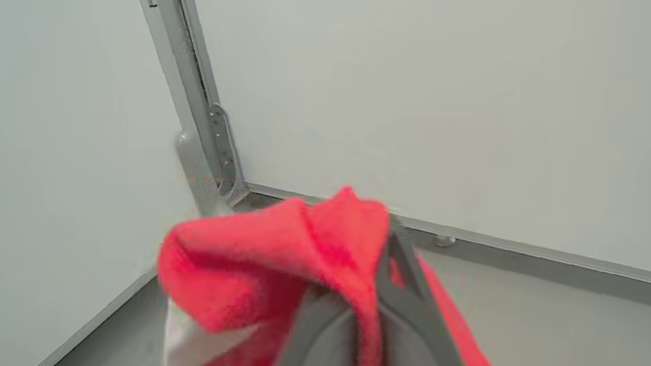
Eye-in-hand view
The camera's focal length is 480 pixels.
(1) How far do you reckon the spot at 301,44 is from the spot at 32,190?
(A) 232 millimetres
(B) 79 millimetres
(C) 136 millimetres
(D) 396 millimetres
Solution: (D)
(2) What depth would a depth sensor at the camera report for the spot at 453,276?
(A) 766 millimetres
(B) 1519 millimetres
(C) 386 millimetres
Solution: (A)
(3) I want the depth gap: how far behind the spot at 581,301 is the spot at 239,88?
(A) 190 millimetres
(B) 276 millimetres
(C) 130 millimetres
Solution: (C)
